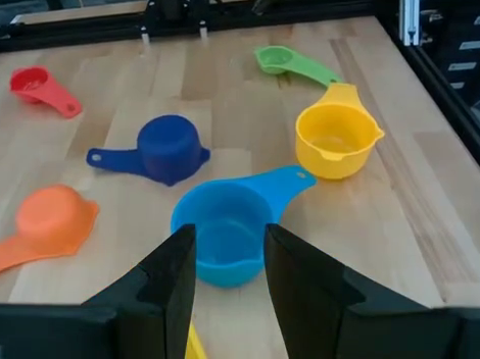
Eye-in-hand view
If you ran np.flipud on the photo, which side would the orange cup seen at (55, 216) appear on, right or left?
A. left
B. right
A
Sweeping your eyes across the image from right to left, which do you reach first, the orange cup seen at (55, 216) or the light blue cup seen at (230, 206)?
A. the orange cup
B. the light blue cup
B
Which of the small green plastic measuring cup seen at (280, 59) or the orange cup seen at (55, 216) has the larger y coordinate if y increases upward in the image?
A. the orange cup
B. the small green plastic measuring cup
B
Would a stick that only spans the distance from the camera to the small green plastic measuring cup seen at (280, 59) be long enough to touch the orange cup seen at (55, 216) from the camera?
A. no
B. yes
B
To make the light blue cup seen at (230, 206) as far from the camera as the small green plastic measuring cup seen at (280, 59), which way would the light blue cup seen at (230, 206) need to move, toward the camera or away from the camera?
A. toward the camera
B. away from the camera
B
